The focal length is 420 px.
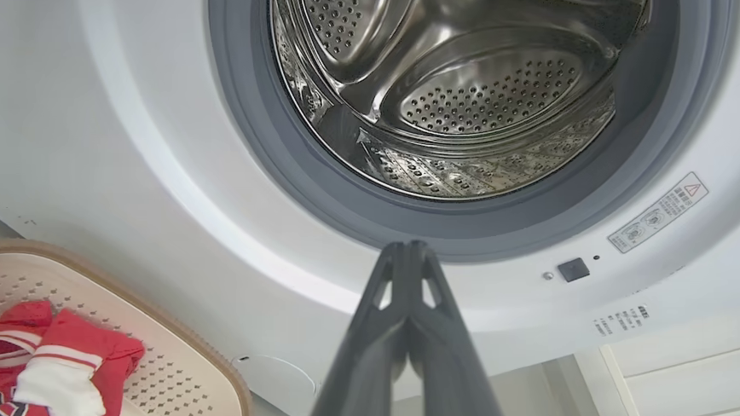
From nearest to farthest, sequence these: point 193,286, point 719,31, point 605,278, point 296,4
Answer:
1. point 719,31
2. point 605,278
3. point 193,286
4. point 296,4

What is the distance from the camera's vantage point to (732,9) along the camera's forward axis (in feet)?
0.743

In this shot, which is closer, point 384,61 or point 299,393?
point 299,393

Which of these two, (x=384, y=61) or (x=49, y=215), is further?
(x=384, y=61)

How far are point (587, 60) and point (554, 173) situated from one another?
0.366 metres

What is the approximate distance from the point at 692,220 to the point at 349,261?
0.301 meters

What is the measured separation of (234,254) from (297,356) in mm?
164

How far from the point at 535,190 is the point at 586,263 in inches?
3.22

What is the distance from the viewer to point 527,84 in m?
0.680

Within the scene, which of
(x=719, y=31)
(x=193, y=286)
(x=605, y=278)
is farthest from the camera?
(x=193, y=286)

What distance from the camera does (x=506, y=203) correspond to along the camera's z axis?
394 mm

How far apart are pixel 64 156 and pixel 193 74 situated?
0.149 metres

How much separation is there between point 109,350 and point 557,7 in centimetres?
69.4

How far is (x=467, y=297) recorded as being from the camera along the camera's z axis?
1.342ft

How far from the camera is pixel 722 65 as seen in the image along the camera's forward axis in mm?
245

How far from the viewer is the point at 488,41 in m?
0.645

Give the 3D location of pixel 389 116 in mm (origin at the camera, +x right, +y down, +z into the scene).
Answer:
(35, -165, 761)

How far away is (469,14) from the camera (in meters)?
0.626

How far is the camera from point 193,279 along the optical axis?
0.444 m

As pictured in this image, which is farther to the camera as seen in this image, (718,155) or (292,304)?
(292,304)

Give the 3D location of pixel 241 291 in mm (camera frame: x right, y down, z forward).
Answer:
(-131, 87, 442)

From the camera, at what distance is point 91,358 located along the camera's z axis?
0.390 meters

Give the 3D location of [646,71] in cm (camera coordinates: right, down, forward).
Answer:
(20.1, -10.1, 28.8)
